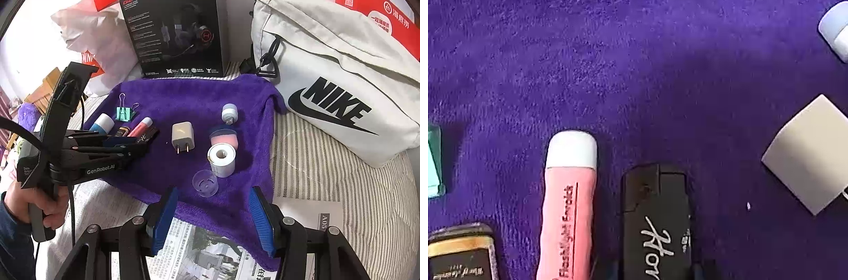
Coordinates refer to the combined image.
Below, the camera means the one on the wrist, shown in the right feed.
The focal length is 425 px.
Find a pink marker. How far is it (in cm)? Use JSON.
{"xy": [564, 231], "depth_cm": 12.1}
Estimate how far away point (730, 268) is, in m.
0.133
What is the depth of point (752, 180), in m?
0.149
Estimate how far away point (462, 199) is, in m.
0.135
